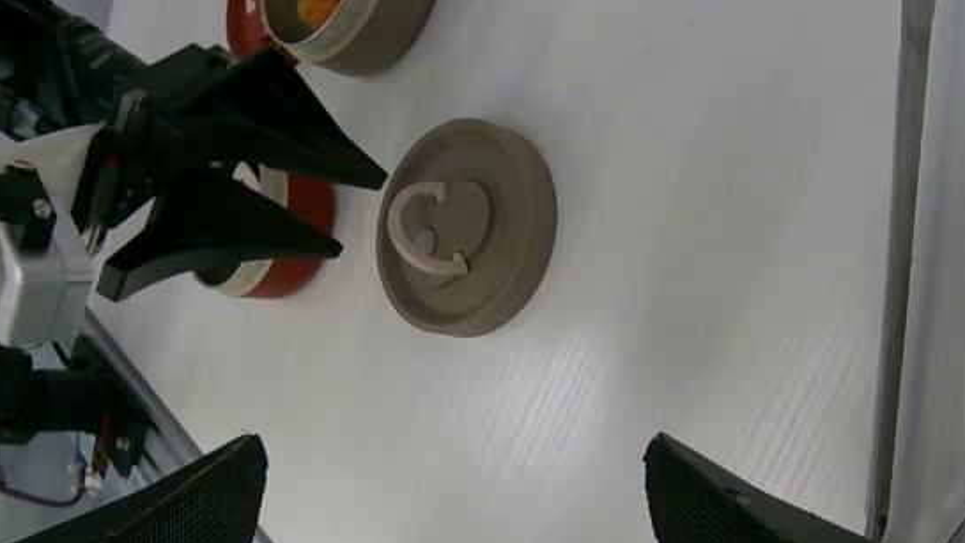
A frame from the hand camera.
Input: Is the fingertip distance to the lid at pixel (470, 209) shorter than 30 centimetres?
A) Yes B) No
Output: A) Yes
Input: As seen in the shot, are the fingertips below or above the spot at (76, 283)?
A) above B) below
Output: B) below
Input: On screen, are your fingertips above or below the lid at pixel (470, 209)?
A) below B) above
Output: A) below
